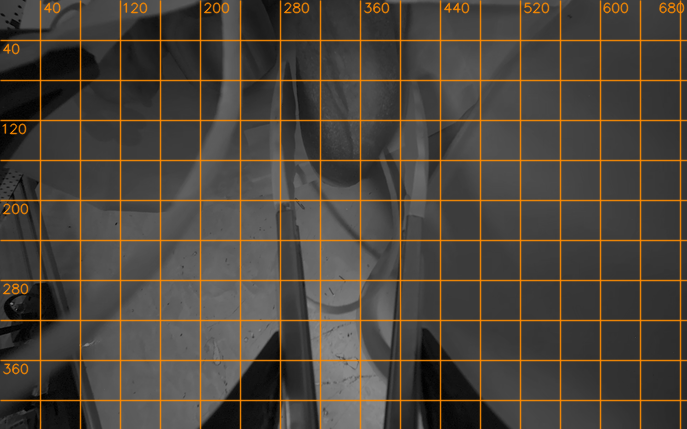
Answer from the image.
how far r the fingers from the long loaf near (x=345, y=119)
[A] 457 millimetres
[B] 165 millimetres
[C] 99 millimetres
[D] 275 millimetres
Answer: C
